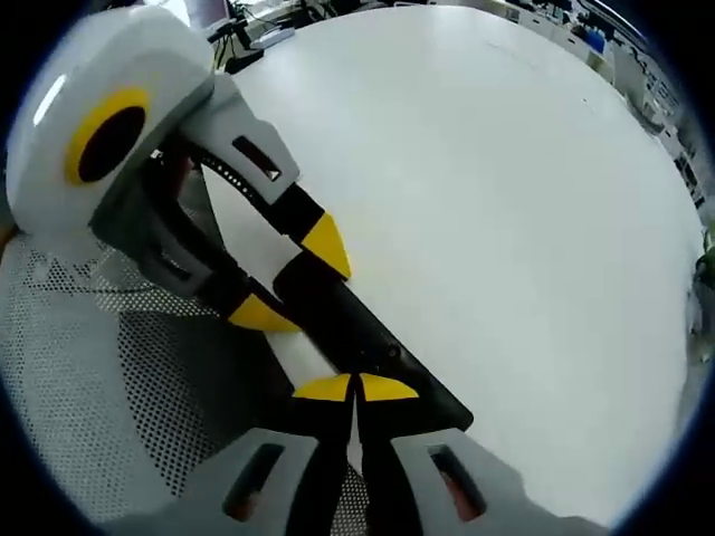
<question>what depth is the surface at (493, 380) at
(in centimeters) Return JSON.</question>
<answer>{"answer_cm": 12.1}</answer>
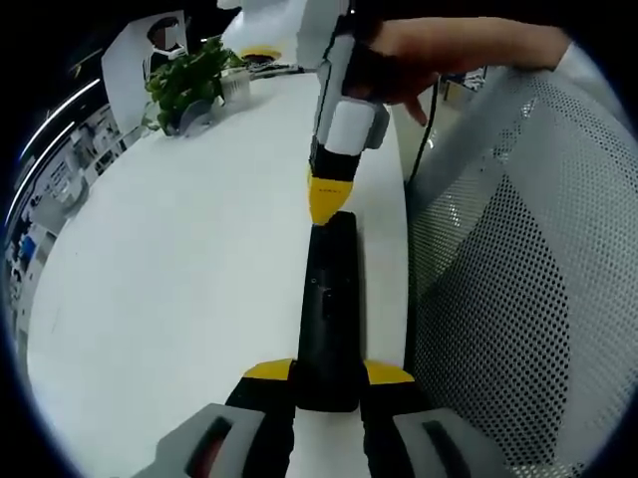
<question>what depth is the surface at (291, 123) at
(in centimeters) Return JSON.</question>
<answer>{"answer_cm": 34.5}</answer>
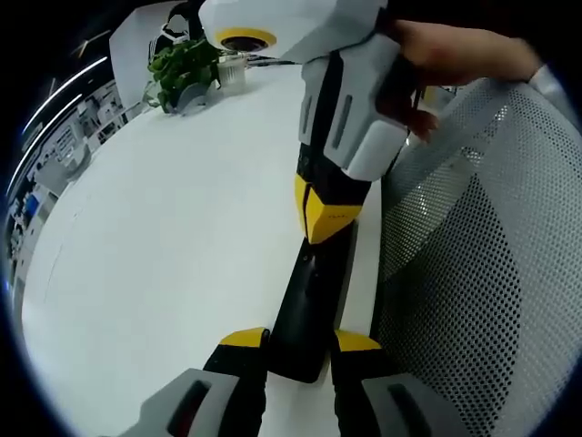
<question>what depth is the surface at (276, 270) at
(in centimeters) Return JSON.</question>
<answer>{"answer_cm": 14.9}</answer>
